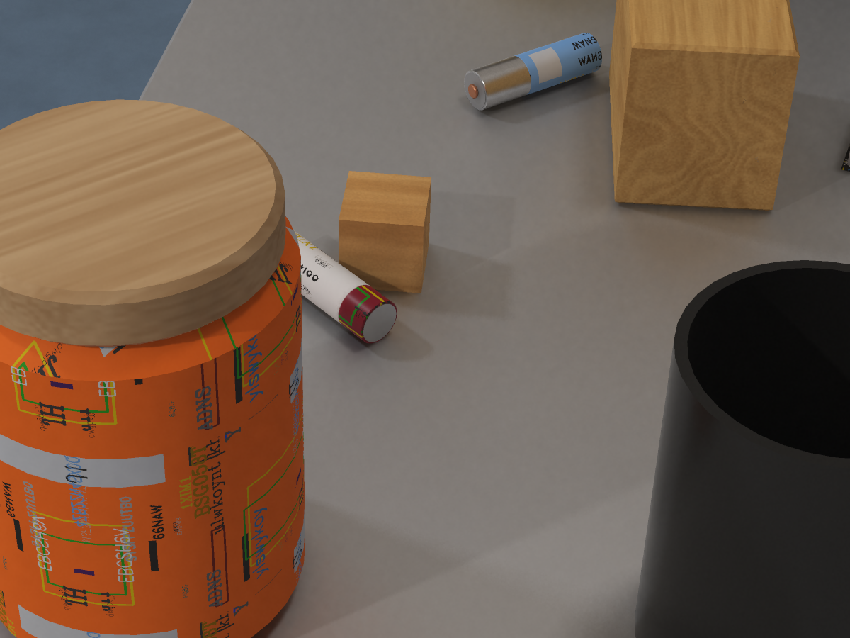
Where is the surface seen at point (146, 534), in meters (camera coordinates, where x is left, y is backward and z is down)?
(0.063, -0.444, 0.049)

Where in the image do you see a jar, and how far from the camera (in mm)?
(146, 376), 415 mm

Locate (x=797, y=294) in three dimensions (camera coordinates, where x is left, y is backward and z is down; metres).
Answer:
(-0.089, -0.469, -0.006)

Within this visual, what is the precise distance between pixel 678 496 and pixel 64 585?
5.66 inches

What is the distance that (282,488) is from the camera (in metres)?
0.47

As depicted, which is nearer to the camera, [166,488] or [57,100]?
[166,488]

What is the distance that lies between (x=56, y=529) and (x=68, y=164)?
83mm

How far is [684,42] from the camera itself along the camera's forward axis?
60.2cm

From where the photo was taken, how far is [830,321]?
1.552 ft

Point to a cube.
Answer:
(385, 230)

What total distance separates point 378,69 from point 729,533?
308 millimetres

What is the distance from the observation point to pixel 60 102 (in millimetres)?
1925

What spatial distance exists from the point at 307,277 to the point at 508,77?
0.425ft

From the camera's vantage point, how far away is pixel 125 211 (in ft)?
1.40

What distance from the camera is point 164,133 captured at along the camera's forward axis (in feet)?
1.48

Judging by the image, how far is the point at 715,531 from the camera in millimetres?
438

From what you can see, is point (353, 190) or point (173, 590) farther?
point (353, 190)

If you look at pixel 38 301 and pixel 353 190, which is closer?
pixel 38 301

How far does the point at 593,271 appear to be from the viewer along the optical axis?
2.006ft
